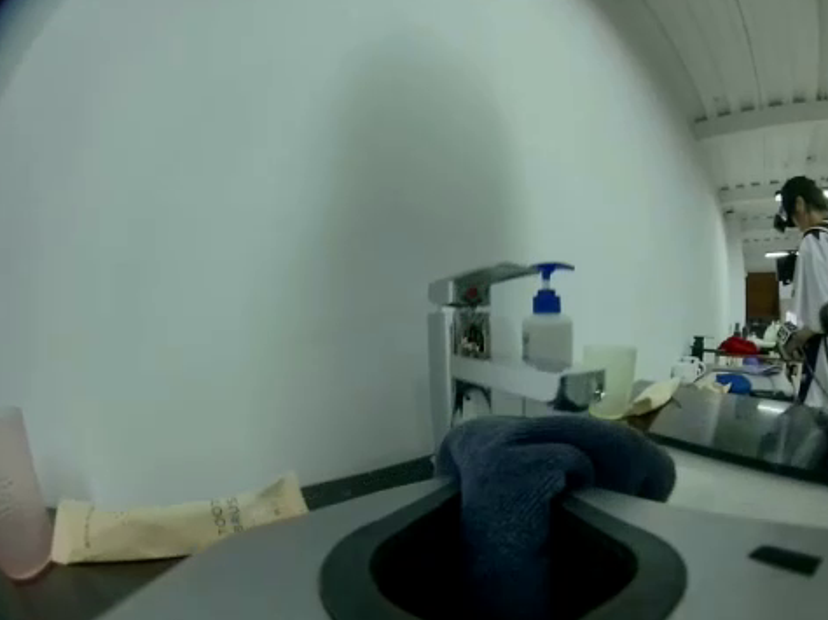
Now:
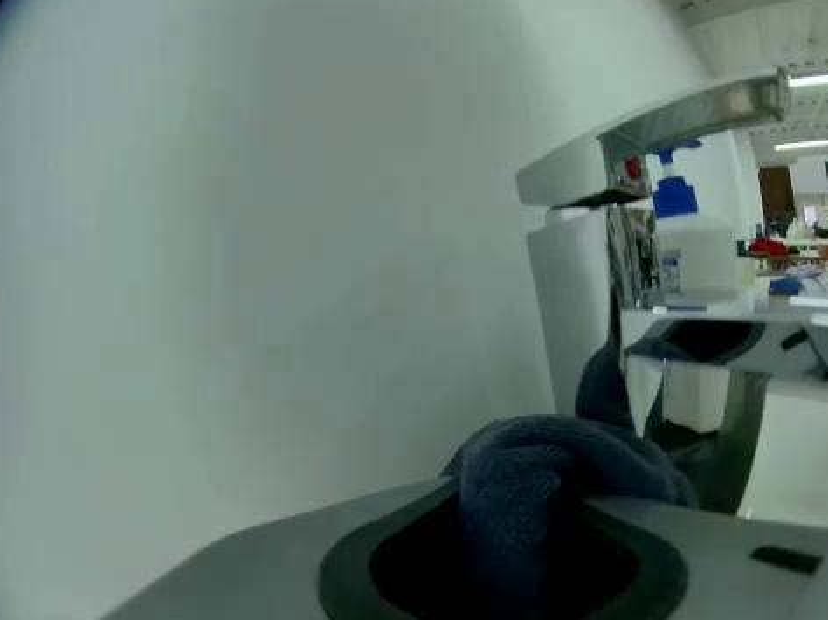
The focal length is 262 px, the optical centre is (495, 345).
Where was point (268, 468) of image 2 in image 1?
[271, 394]
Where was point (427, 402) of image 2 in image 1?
[364, 389]
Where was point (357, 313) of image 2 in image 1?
[341, 331]
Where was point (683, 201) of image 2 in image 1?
[550, 305]
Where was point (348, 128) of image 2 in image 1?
[359, 237]
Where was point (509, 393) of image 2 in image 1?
[417, 402]
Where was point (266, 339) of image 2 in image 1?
[295, 331]
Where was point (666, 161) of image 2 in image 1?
[546, 279]
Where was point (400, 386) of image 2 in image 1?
[352, 375]
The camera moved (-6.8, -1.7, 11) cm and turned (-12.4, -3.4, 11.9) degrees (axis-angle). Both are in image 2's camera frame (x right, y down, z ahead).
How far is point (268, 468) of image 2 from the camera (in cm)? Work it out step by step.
Match in image 1: (271, 394)
Lens distortion: too large to triangulate
Estimated depth ~ 8.8 cm
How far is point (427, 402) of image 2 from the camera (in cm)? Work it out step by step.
Match in image 1: (364, 389)
Lens distortion: too large to triangulate
Estimated depth ~ 13.9 cm
